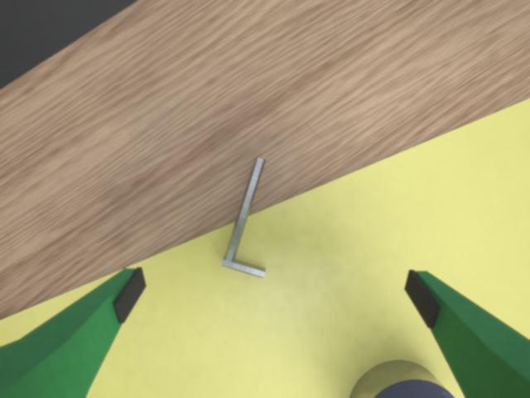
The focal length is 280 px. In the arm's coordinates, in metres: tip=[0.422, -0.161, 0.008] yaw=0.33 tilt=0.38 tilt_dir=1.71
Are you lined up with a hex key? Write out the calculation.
Hex key: pixel (242, 222)
Spot straight below the gripper: (265, 244)
Gap right in the picture ≈ -0.012 m
Gap up in the picture ≈ 0.011 m
Picture right, in the arm's axes = (cos(yaw), sin(yaw)) = (cos(0.33), sin(0.33)) = (0.946, 0.324)
Picture up, in the arm's axes = (-sin(yaw), cos(yaw)) = (-0.324, 0.946)
Move = gap right × picture right + gap up × picture up = -0.012 × (0.946, 0.324) + 0.011 × (-0.324, 0.946) = (-0.015, 0.007) m
Goal = tip + move = (0.422, -0.161) + (-0.015, 0.007) = (0.407, -0.154) m
Length of the move = √((-0.015)² + 0.007²) = 0.017 m
Lined up (within 0.02 m)? 0.017 < 0.02, so yes
